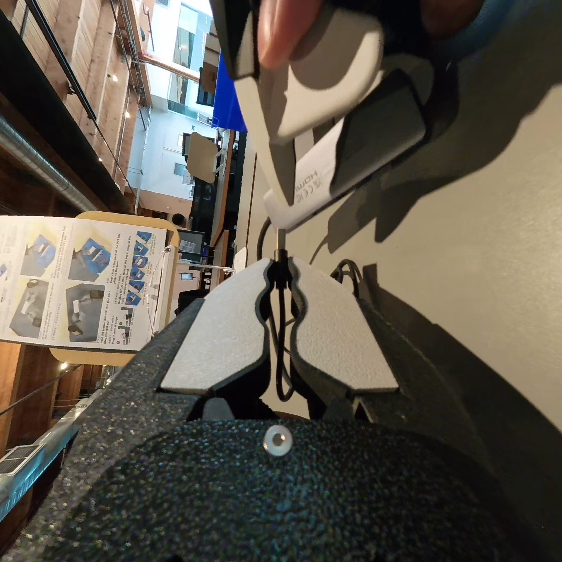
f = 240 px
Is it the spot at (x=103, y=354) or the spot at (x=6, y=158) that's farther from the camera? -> spot at (x=6, y=158)
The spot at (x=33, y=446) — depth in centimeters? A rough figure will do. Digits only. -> 335
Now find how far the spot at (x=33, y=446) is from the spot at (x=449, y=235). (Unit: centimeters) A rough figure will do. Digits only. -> 540
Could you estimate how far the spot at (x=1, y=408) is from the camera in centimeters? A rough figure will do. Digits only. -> 329
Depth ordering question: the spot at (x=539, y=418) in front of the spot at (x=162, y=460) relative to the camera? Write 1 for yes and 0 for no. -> 0
